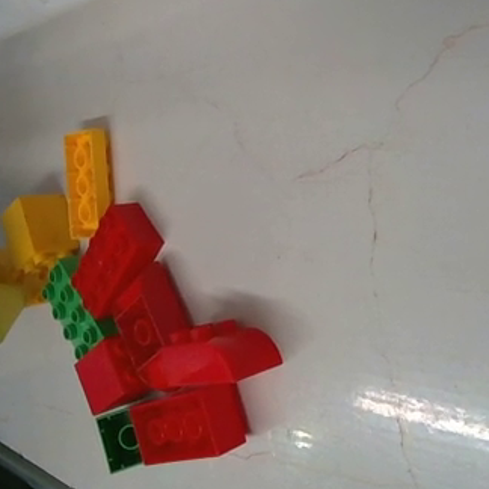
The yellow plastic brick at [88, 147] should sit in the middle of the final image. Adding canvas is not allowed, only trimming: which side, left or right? Right.
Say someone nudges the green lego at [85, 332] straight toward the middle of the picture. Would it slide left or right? Right.
